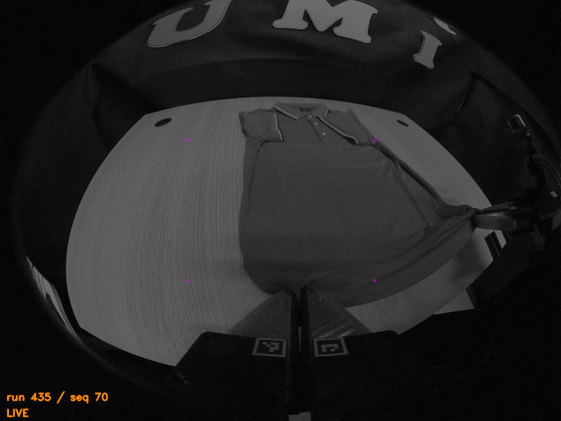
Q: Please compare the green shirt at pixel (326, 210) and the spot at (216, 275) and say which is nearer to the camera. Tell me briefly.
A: The spot at (216, 275).
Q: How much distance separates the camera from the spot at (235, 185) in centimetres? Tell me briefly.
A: That's 28.4 cm.
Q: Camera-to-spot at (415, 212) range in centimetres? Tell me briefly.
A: Roughly 25.4 cm.
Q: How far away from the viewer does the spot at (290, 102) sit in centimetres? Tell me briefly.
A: Roughly 50.5 cm.
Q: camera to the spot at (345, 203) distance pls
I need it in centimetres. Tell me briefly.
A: Estimated at 26.3 cm.
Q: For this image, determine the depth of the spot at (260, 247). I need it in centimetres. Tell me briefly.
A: The spot at (260, 247) sits about 21.6 cm away.
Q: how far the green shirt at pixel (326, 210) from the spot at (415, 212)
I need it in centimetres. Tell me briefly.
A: Close to 16.1 cm.
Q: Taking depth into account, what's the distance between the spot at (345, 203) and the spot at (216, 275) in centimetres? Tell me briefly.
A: About 20.9 cm apart.
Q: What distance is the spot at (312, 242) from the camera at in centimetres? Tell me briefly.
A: Around 22.2 cm.
